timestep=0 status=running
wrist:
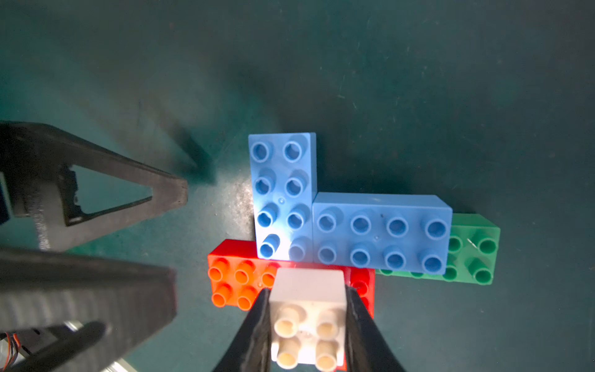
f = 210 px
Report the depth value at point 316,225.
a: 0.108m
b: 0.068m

a: 0.108m

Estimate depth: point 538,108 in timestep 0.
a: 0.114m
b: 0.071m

a: 0.114m

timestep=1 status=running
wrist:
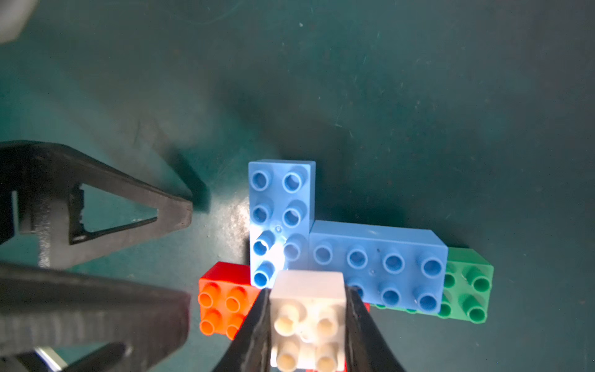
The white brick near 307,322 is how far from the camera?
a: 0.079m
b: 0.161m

a: 0.079m

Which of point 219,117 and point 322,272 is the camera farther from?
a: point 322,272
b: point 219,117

b: point 219,117

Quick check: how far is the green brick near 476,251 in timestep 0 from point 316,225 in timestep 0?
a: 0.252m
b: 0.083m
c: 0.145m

b: 0.083m

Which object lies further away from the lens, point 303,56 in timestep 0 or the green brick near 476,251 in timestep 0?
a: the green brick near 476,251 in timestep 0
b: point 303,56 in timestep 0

b: point 303,56 in timestep 0

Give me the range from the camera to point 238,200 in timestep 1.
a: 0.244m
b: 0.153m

b: 0.153m

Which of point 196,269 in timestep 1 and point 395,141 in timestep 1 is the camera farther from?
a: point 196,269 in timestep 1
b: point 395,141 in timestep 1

a: point 196,269 in timestep 1

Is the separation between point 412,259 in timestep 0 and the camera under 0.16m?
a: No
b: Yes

b: Yes

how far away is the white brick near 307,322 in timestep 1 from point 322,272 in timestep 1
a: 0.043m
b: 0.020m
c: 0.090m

b: 0.020m

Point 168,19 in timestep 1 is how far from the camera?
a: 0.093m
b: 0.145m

b: 0.145m

